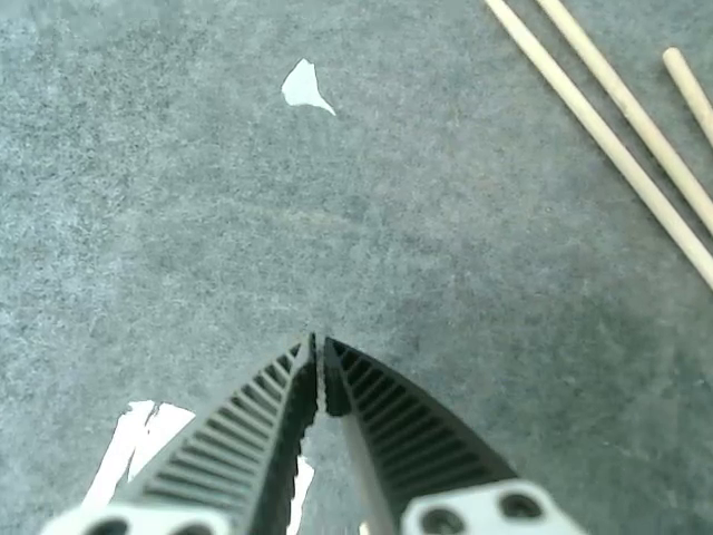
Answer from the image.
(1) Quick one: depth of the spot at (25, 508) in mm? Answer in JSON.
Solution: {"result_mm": 177}
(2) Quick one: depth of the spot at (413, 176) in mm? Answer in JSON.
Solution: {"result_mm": 190}
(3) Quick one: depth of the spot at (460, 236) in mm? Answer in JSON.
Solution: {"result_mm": 184}
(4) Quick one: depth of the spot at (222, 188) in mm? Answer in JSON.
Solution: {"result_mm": 194}
